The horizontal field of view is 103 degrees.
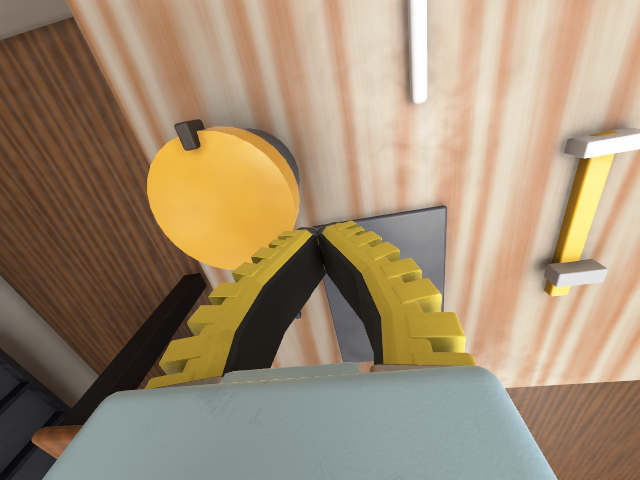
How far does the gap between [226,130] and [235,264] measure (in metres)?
0.11

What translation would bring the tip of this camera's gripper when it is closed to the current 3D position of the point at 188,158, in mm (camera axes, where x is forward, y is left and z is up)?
(47, 97, 65)

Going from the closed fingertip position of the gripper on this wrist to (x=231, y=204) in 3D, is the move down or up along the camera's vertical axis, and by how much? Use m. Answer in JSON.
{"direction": "up", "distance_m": 0.034}

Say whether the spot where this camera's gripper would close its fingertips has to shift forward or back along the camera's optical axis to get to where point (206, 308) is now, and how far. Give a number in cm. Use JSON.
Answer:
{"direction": "back", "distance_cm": 5.0}

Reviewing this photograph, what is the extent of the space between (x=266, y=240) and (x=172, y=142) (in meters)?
0.10

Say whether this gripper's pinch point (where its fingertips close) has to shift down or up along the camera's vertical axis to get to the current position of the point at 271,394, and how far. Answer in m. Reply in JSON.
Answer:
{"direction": "down", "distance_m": 0.023}

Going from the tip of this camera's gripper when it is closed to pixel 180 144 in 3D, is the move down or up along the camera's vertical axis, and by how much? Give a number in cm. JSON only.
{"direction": "up", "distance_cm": 7.4}

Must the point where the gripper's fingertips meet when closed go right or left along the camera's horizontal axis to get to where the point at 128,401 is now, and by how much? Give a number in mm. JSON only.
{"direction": "left", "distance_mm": 40}

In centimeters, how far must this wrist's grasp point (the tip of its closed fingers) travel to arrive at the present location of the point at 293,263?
3.1

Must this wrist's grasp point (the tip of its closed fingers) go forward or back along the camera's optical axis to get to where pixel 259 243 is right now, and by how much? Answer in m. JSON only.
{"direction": "forward", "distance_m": 0.080}

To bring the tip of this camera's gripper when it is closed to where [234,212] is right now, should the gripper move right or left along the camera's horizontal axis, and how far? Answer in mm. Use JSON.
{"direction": "left", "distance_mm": 70}

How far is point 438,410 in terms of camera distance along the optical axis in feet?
0.13

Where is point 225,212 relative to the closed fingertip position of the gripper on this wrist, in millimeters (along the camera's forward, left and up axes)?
(67, 78, 28)

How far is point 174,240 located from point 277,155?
0.385ft

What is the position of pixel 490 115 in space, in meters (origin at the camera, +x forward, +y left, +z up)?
(0.250, -0.166, 0.121)

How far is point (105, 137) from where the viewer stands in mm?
1009

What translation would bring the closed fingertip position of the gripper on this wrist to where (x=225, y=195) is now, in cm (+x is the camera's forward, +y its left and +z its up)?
(6.0, 7.5, 4.0)

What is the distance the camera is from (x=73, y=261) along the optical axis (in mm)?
1321

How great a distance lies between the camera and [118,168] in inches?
42.03

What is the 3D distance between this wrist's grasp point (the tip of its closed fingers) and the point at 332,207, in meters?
0.17
